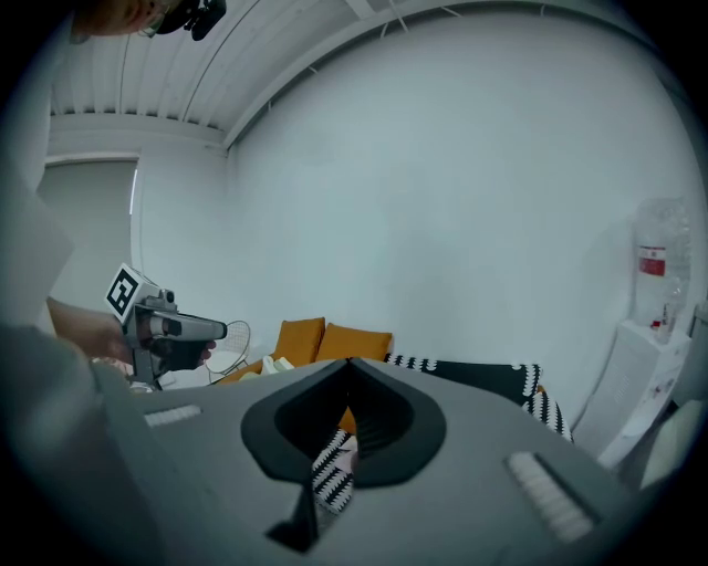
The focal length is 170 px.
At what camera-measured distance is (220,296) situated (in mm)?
1638

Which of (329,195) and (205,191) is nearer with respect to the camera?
(329,195)

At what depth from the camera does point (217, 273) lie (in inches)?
63.96

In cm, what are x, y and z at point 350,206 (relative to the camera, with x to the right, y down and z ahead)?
(-0.3, -45.2, 96.7)

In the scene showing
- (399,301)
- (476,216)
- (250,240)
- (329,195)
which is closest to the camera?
(476,216)

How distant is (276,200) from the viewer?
1.290m

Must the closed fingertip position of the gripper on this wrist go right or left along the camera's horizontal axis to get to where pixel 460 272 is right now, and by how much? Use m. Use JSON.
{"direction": "right", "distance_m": 0.535}

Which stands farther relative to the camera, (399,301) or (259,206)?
(259,206)

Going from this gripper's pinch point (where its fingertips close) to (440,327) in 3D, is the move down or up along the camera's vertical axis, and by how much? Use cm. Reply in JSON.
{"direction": "down", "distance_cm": 19.5}

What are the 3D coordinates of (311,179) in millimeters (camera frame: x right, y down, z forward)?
(-282, -727, 1084)

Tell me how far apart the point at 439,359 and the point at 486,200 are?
84.0 cm

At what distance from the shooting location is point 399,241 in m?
0.853

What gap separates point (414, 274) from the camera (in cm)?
83.5

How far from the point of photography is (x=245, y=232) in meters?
1.582

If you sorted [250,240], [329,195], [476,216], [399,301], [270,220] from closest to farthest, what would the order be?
[476,216] → [399,301] → [329,195] → [270,220] → [250,240]

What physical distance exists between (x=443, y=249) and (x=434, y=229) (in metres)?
0.107

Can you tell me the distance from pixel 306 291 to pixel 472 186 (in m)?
1.204

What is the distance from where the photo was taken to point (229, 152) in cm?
161.9

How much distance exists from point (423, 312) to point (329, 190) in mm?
946

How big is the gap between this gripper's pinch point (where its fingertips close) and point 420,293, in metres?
0.813

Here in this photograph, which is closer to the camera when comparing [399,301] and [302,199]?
[399,301]

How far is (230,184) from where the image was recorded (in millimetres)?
1642

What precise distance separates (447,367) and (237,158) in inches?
114.09

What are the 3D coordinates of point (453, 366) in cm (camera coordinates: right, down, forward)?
(54.1, 45.6, 74.5)

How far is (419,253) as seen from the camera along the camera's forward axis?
2.651 ft

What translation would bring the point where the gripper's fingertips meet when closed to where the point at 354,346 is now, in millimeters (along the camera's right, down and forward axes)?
(31, 345, 853)

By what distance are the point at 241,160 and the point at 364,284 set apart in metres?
2.085
